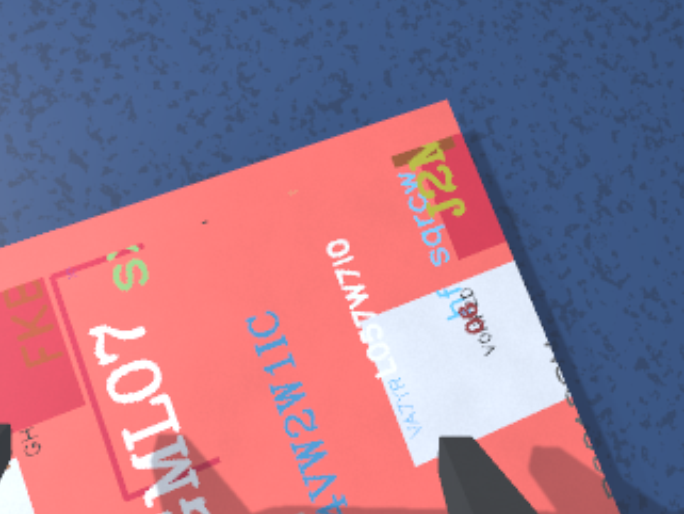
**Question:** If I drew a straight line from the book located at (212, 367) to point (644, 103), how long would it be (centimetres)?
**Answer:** 17.9 cm

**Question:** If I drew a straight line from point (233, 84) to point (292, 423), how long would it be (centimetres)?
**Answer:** 10.7 cm

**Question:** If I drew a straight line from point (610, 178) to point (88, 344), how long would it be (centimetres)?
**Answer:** 18.0 cm

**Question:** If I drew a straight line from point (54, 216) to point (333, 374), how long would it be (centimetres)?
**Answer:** 9.3 cm

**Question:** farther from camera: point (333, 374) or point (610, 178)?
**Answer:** point (610, 178)

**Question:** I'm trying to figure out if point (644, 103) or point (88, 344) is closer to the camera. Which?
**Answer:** point (88, 344)

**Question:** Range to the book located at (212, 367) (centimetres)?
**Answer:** 22.2 cm

